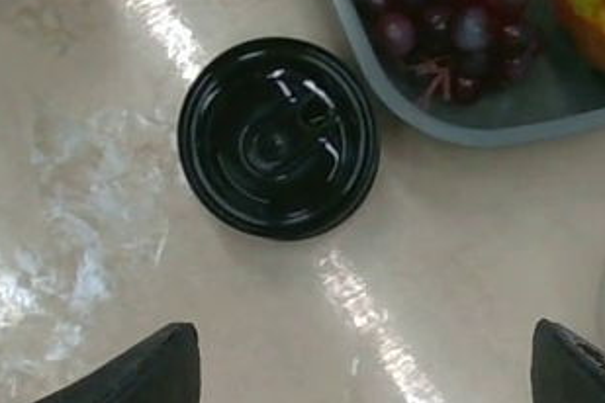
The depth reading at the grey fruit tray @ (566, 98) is forty-one centimetres.
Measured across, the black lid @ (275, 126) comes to nine centimetres.
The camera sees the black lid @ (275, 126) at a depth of thirty-six centimetres.
